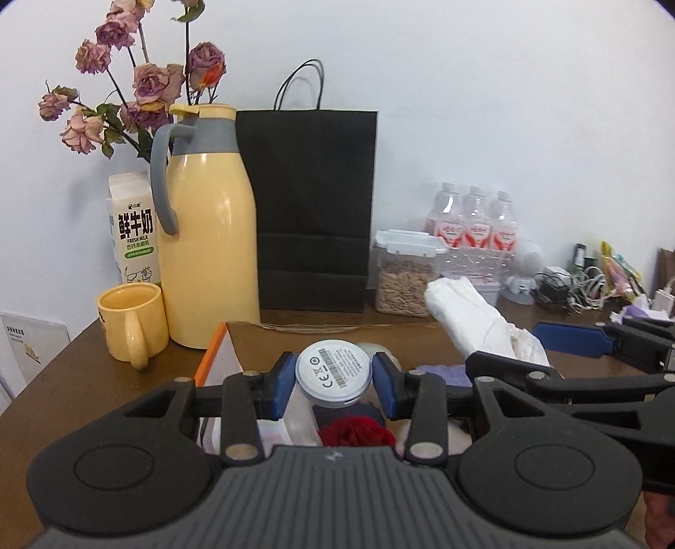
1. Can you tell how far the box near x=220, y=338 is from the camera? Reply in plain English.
Around 28.9 centimeters.
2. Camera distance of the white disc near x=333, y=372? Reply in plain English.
It's roughly 14.2 centimeters from the lens.
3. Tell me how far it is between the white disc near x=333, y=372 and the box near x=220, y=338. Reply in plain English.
It's about 18.5 centimeters.
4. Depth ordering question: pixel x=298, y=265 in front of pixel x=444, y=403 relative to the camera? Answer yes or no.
No
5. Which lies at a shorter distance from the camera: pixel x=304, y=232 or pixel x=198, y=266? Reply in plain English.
Should be pixel x=198, y=266.
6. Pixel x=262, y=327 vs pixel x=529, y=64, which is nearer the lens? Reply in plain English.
The closer one is pixel x=262, y=327.
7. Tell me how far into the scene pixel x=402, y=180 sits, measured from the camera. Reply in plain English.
It's roughly 56.9 centimeters from the lens.
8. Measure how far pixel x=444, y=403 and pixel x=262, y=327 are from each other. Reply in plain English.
Around 26.4 centimeters, point to point.
